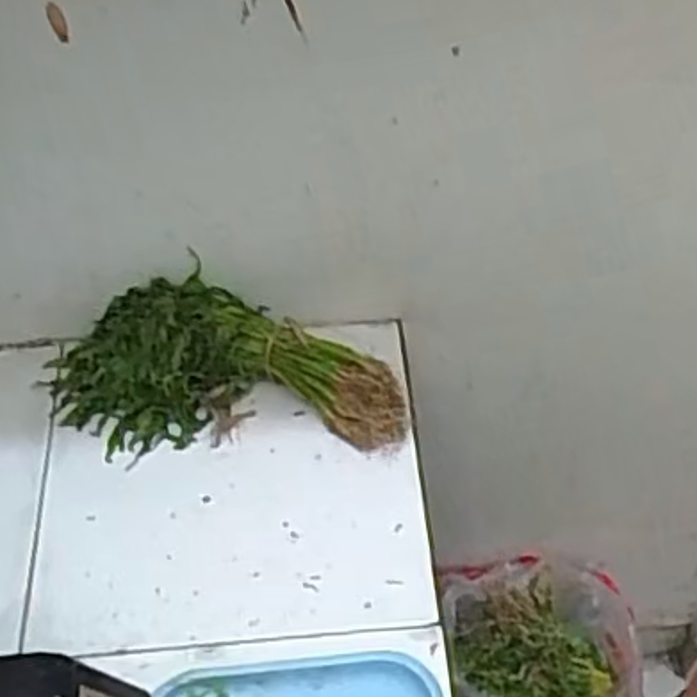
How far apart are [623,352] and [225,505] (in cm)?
41.5

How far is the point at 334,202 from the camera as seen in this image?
797 millimetres

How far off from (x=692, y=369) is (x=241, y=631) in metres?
0.521

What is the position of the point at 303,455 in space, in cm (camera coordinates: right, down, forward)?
(-3.6, 8.6, 81.0)

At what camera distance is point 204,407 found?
83.2 cm

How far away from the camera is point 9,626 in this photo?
0.712 metres

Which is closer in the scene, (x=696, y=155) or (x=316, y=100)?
(x=316, y=100)

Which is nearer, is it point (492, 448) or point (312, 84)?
point (312, 84)

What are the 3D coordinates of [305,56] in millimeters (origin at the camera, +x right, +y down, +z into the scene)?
(-29, -200, 697)

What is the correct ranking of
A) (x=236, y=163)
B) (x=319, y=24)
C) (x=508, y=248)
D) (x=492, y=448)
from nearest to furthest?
1. (x=319, y=24)
2. (x=236, y=163)
3. (x=508, y=248)
4. (x=492, y=448)

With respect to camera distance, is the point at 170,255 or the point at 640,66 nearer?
the point at 640,66

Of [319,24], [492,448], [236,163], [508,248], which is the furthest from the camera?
[492,448]

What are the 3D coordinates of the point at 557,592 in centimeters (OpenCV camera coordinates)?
(25.0, 29.3, 118.4)

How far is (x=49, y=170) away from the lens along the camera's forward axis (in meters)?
0.747

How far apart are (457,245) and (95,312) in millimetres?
311

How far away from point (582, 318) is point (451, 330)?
12.0 cm

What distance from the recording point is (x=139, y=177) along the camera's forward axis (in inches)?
29.85

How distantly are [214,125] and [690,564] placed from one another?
2.981 feet

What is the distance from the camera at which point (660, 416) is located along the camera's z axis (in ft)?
3.379

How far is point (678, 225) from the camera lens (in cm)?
84.6

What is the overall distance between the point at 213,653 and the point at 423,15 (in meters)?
0.461

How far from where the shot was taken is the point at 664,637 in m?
1.462

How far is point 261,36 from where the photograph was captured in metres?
0.680
